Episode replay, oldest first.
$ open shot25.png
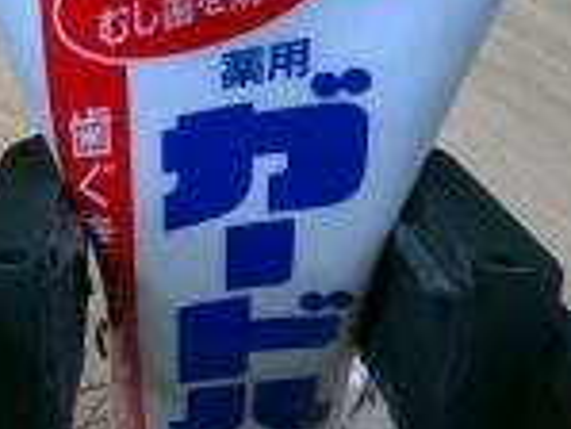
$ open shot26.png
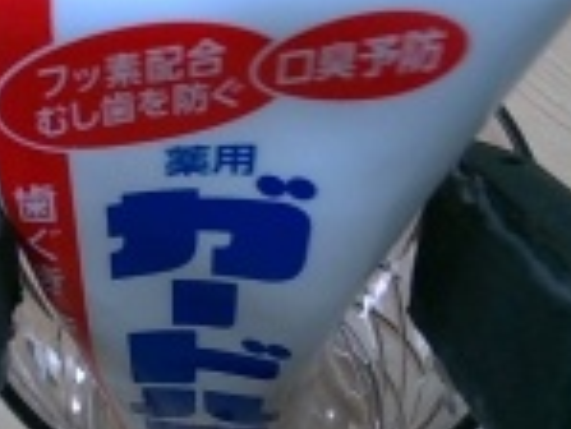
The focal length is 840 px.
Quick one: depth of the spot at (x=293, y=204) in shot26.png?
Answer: 0.06 metres
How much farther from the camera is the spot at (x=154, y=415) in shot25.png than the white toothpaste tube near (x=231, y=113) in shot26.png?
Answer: 0.04 metres
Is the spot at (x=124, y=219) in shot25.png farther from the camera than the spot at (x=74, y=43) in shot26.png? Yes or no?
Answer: yes
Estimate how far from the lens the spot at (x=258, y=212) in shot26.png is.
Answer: 0.06 metres
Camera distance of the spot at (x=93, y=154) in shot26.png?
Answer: 0.06 metres
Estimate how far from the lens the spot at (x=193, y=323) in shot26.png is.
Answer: 0.08 metres
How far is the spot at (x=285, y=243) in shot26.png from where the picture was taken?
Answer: 0.07 metres
